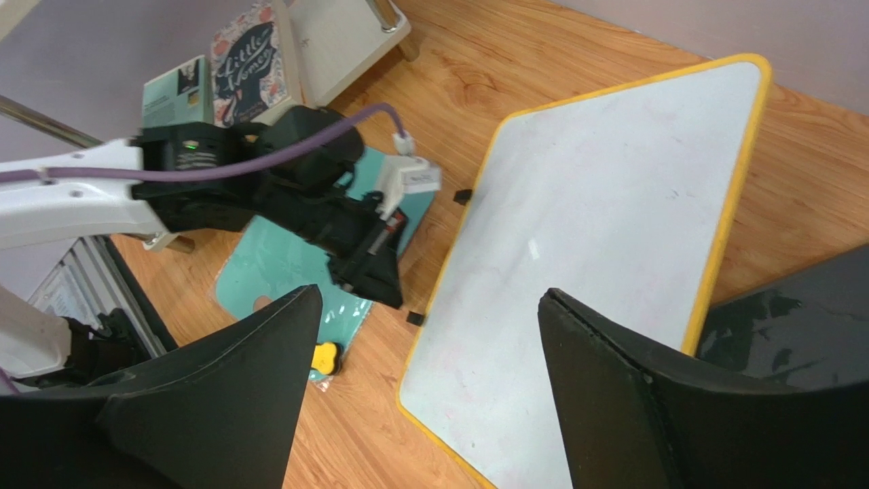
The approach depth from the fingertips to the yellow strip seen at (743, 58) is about 20 centimeters.
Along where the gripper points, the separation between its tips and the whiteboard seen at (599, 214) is 16 centimeters.
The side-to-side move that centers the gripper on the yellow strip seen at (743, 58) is 21 centimeters right.
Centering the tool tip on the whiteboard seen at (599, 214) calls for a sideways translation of 13 centimeters right.
